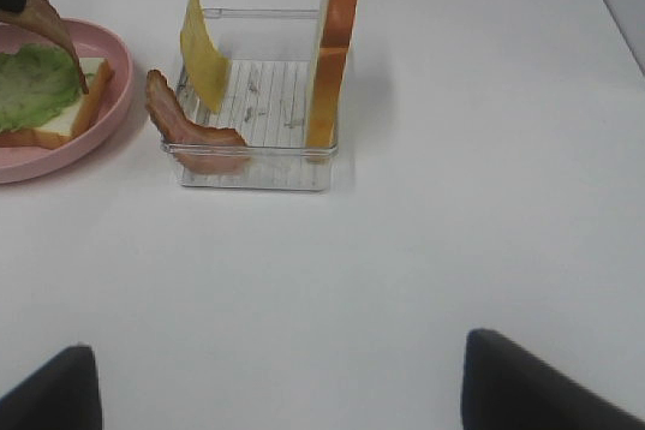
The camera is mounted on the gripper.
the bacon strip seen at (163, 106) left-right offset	7.2 centimeters left
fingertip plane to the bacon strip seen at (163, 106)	34.2 centimeters
